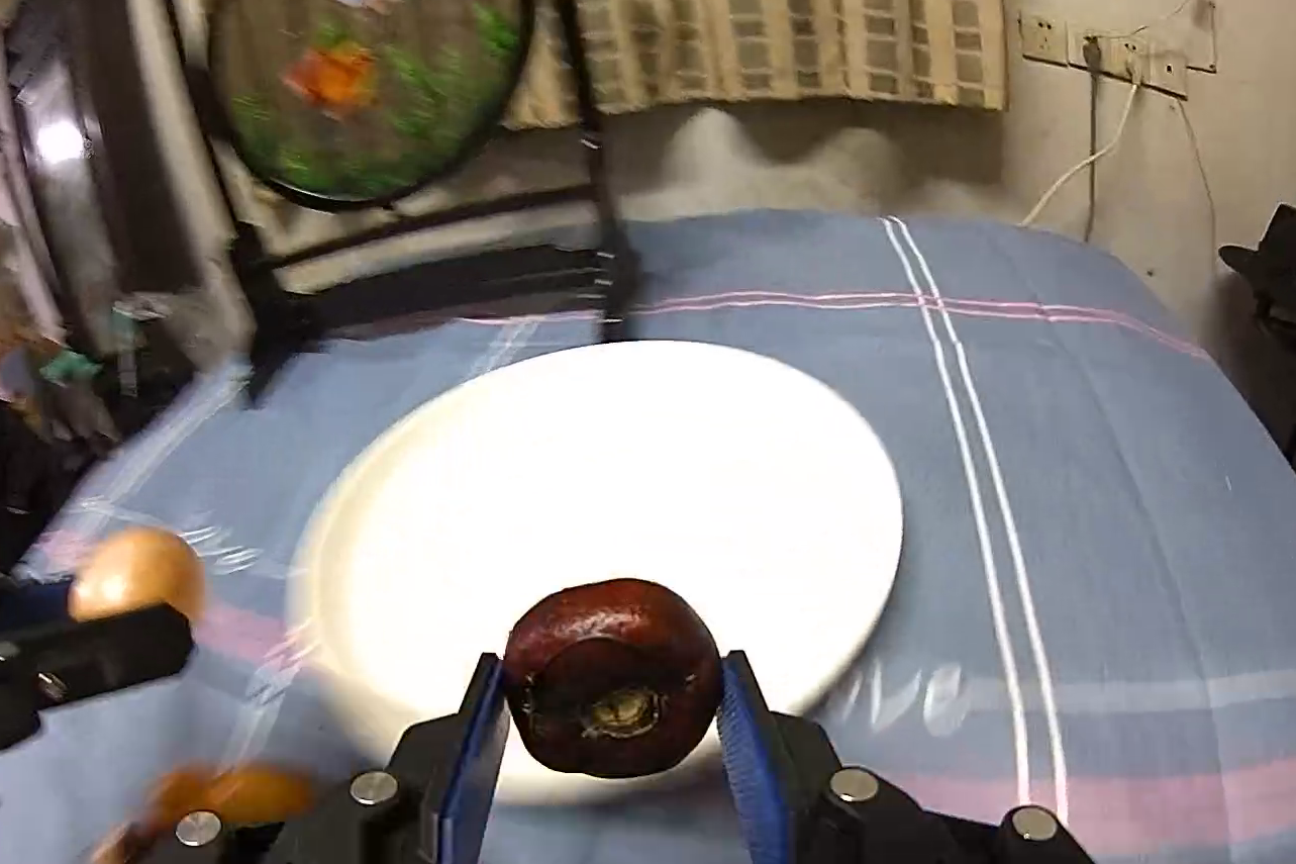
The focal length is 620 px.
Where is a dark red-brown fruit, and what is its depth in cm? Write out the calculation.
Position in the image: (614, 676)
Endpoints: (505, 692), (721, 668)
Apparent span = √((721 - 505)² + (692 - 668)²) = 217 px
Actual span ≈ 3.8 cm
Depth = focal length × actual span / apparent span = 620 × 3.8 / 217 = 10.9 cm
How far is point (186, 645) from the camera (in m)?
0.115
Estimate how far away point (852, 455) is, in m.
0.251
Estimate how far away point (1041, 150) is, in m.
0.707
